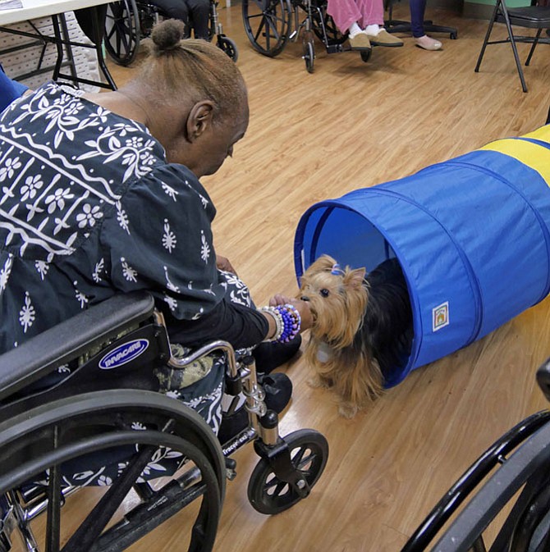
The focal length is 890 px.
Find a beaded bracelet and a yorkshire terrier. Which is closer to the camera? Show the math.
Beaded bracelet: pixel (284, 321), depth ≈ 163.7 cm
Yorkshire terrier: pixel (357, 327), depth ≈ 199.5 cm
Comparison: 163.7 < 199.5
Closer: beaded bracelet
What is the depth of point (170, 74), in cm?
143.6
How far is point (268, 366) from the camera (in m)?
2.186
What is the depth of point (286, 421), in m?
2.039
